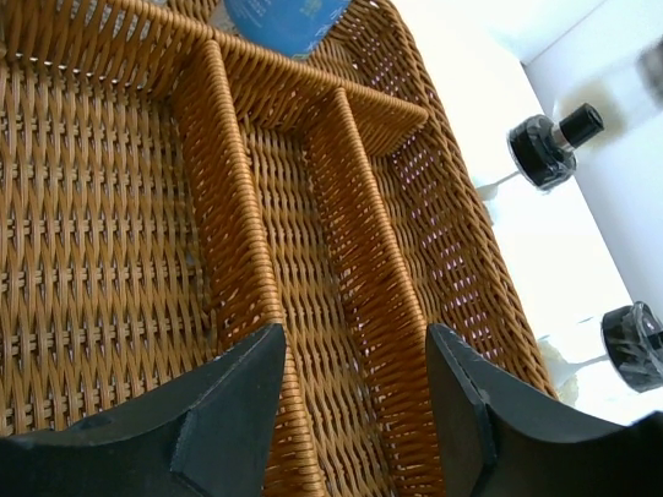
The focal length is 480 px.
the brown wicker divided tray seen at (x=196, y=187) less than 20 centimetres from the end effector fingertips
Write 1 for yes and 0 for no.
1
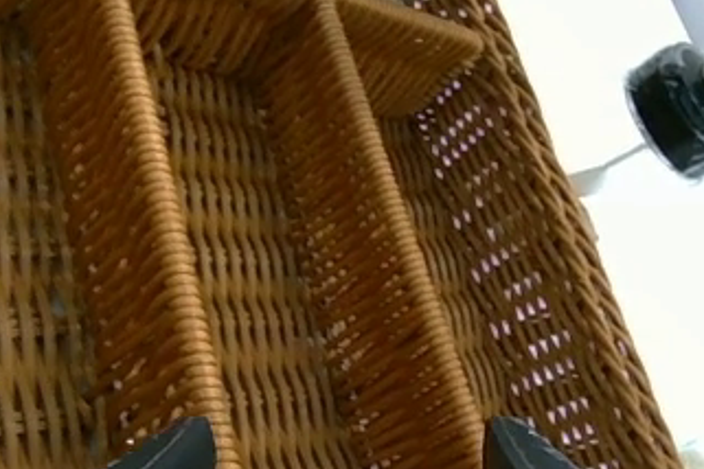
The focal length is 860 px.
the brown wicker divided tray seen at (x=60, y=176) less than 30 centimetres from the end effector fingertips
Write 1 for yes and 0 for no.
1
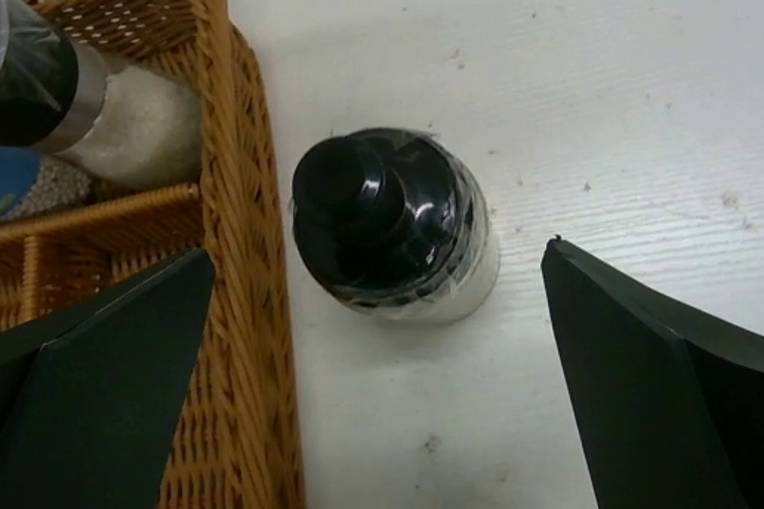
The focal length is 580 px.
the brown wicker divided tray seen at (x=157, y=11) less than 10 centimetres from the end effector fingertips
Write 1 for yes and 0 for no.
0
